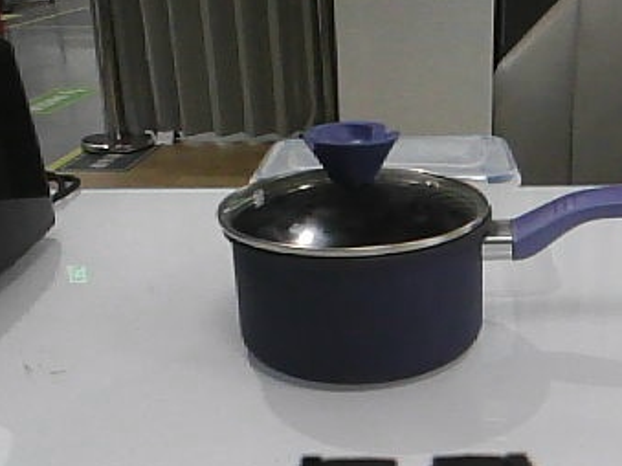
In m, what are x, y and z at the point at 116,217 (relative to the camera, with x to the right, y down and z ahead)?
(-0.183, -0.014, 0.882)

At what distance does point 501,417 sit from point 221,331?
21.7 centimetres

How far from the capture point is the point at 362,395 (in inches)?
20.95

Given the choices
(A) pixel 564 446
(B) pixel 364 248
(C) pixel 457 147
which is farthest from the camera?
(C) pixel 457 147

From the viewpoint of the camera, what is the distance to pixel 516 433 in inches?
18.98

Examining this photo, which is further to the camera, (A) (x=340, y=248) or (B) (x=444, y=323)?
(B) (x=444, y=323)

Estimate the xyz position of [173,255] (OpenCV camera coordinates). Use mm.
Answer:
(-115, 20, 776)

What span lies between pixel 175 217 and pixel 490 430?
464 millimetres

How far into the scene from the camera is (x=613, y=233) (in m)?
0.767

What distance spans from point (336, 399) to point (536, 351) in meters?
0.139

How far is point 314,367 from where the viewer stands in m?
0.542

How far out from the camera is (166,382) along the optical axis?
565 mm

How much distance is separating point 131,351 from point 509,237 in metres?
0.258

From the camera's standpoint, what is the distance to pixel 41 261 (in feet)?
2.557

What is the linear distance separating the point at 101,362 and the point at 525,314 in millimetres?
288

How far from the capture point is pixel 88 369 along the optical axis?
0.588 meters

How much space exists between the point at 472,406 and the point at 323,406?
0.086 metres

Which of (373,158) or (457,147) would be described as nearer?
(373,158)

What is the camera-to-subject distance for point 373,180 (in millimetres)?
587

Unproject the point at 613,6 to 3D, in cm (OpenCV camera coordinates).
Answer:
(53.1, -39.8, 157.3)

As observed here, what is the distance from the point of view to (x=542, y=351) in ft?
1.873

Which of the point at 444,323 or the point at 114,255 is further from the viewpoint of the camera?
the point at 114,255

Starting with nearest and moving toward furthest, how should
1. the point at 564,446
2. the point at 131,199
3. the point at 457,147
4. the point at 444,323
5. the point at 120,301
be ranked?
the point at 564,446
the point at 444,323
the point at 120,301
the point at 457,147
the point at 131,199
